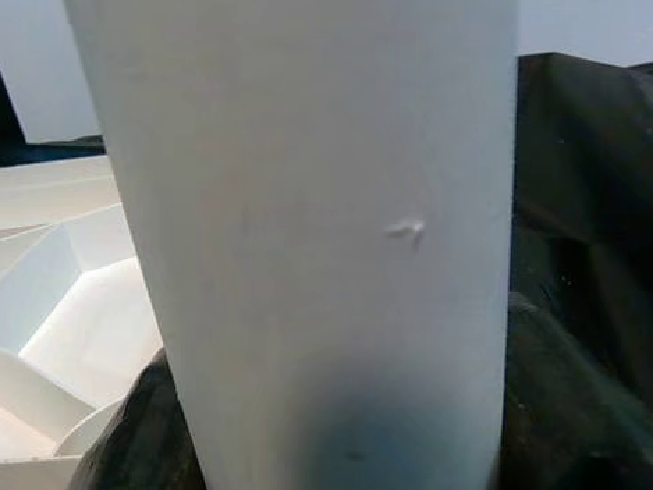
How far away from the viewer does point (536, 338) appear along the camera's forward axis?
2.58 inches

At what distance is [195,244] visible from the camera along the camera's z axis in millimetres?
51

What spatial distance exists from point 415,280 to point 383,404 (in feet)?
0.040

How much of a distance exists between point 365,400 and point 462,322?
12 mm

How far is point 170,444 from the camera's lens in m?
0.058

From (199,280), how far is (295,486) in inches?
0.89

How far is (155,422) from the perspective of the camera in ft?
0.198

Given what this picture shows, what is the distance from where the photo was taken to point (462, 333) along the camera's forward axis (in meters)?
0.054

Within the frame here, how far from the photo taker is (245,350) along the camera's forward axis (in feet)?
0.170

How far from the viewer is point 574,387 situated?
0.193 ft

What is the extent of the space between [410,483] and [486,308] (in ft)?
0.061

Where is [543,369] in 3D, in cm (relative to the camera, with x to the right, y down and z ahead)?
(2.3, 1.3, 6.1)

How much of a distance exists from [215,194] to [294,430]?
0.077 feet

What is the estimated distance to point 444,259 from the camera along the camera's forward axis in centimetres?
5.2

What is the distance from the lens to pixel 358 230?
0.164 feet

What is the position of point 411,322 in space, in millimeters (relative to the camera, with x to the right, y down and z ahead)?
(8, 7, 52)

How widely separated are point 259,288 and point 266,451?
0.017 meters

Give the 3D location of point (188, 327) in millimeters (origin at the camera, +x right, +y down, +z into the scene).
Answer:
(-13, 8, 54)
